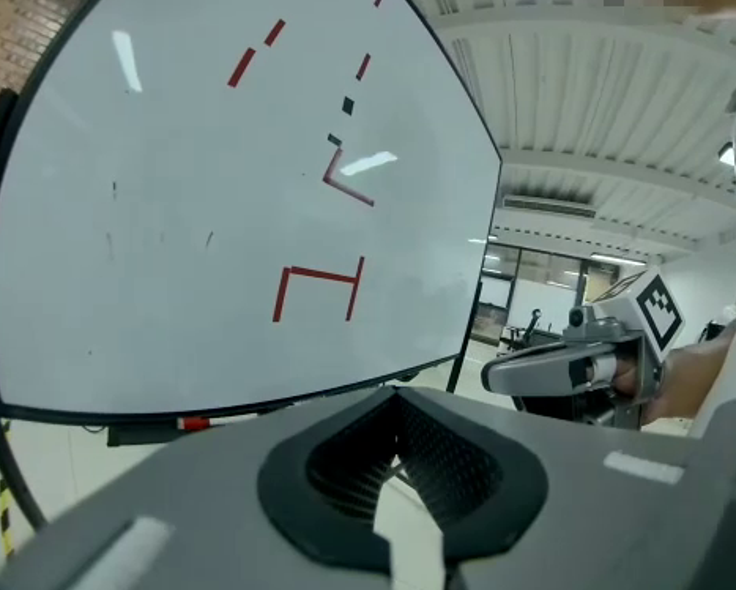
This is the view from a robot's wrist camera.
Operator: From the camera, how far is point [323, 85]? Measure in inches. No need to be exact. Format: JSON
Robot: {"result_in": 11}
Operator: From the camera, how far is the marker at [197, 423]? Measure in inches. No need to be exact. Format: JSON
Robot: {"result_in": 10}
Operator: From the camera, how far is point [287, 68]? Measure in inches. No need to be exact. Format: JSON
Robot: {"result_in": 10}
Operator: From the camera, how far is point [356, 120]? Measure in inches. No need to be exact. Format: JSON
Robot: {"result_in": 14}
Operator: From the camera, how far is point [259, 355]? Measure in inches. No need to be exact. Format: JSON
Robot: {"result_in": 13}
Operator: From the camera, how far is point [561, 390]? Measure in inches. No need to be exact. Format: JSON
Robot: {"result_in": 5}
